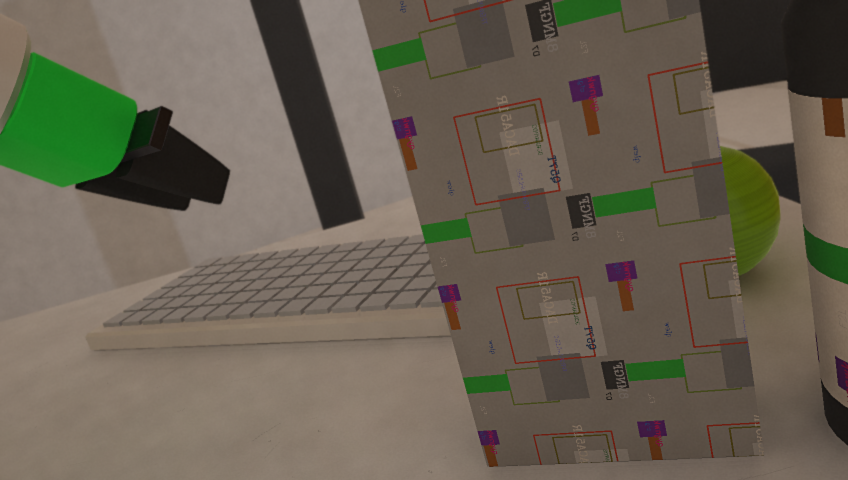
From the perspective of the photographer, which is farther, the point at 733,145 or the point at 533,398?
the point at 733,145

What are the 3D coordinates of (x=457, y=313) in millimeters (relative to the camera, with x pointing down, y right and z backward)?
(25, 11, -249)

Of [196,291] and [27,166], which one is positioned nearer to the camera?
[27,166]

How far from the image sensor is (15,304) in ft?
11.58

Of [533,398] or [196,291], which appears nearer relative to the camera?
[533,398]

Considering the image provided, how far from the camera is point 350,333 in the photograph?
1.331ft

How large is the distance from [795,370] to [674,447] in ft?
0.22

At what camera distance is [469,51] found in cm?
21.6

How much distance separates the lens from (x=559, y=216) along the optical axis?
227mm

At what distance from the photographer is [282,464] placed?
30.8 centimetres

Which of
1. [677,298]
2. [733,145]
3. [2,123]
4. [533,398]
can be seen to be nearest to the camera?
[677,298]

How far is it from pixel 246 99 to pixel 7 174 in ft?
3.73

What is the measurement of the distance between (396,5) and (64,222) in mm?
3711

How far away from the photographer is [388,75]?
0.741 feet

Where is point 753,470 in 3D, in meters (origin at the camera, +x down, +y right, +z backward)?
(0.073, 0.104, -0.233)

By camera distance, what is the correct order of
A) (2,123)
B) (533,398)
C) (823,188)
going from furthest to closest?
(2,123), (533,398), (823,188)

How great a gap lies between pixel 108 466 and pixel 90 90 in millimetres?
174

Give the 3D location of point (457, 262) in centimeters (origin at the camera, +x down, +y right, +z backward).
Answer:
(0.7, 1.1, -24.2)

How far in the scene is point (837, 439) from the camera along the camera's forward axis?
0.24 meters

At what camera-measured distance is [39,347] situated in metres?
0.55

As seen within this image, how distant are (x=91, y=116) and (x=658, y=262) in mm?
226

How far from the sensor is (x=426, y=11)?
21.6 cm

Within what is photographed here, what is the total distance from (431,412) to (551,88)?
0.524 feet
